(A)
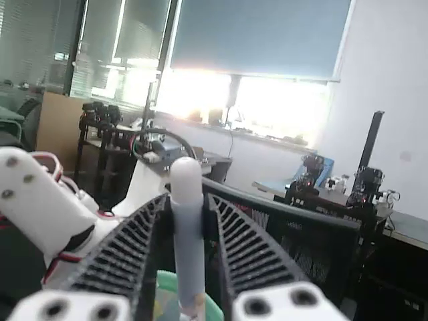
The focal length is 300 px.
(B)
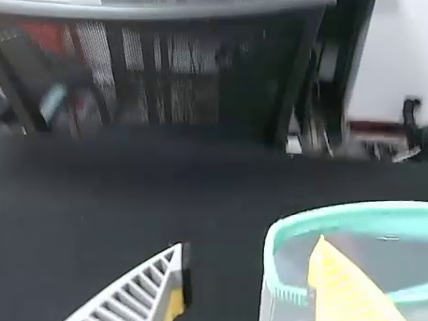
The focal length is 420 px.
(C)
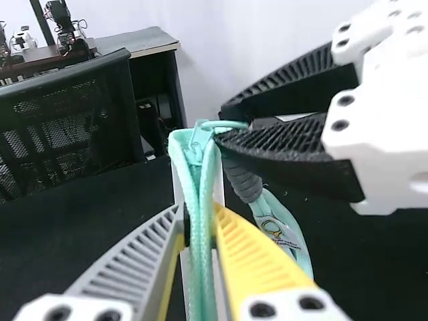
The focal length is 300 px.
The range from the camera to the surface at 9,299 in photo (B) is 1.2 ft.
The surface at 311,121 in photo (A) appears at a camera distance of 7.3 ft.
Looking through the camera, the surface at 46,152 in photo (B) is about 1.7 ft away.
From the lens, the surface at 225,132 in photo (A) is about 8.5 ft away.
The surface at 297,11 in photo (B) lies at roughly 1.9 ft from the camera.
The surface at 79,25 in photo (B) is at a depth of 1.9 ft.
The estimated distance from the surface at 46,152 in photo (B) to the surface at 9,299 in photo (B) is 0.7 ft.
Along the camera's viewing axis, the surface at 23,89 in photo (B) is 2.2 ft out.
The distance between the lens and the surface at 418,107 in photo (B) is 6.3 ft.
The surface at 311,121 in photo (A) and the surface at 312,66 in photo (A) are 1.3 ft apart.
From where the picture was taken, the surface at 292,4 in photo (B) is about 1.9 ft away.
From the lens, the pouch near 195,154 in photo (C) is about 0.5 ft away.
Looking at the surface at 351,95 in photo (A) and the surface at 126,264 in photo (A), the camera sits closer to the surface at 126,264 in photo (A).
